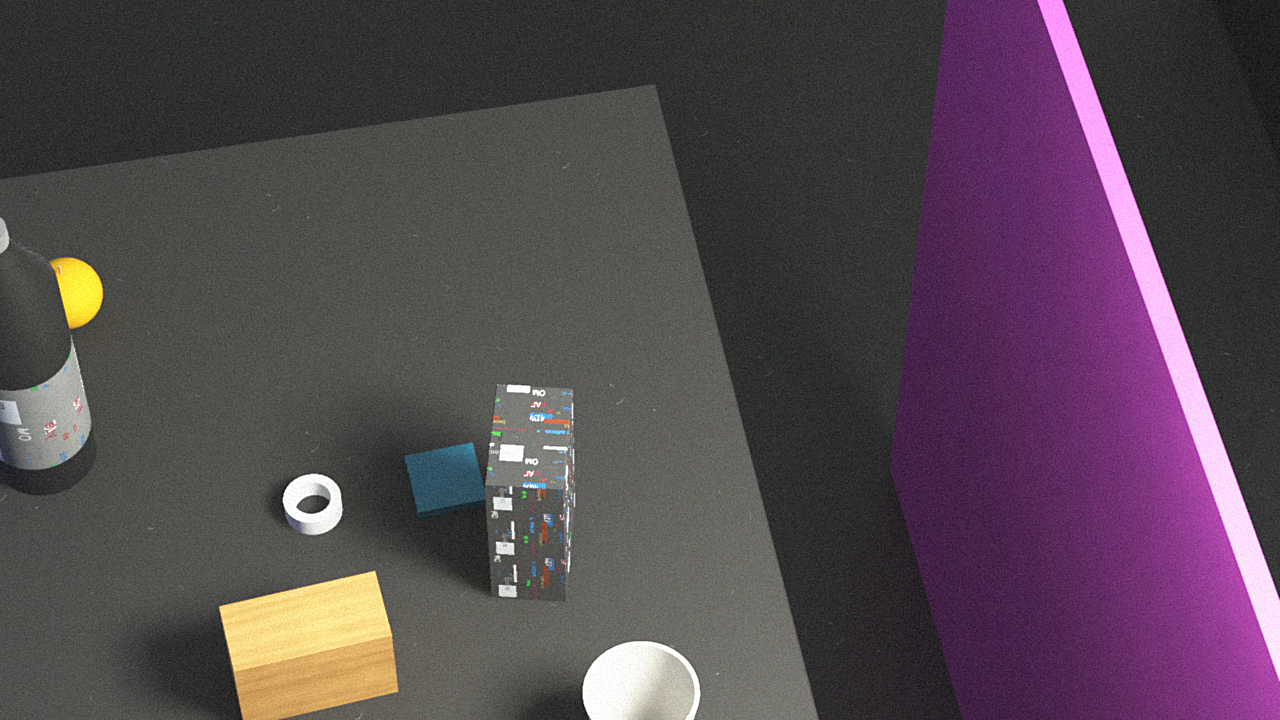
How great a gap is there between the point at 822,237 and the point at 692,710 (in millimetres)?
1408

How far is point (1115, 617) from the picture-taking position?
2.708 meters

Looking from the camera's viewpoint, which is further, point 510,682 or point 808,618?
point 808,618

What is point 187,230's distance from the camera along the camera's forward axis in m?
2.871

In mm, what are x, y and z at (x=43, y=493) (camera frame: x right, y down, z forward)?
(-505, 113, 2702)

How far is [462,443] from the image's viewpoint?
273.8 centimetres

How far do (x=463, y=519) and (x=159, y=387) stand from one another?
0.300 m

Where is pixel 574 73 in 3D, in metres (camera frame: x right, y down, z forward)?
(-0.081, -0.355, 3.952)

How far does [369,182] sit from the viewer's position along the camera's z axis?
290.4 centimetres

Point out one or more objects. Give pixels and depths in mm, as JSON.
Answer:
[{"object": "box", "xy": [530, 492], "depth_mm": 2513}]

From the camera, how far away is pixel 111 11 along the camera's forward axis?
4008 mm

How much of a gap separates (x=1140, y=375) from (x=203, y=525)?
2.598 feet

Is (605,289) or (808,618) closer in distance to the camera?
(605,289)

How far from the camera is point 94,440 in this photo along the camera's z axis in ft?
8.920

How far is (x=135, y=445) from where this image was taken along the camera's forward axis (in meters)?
2.735

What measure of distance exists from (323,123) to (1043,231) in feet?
4.527

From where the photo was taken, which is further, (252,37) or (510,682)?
(252,37)

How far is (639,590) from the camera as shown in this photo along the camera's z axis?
8.704 feet
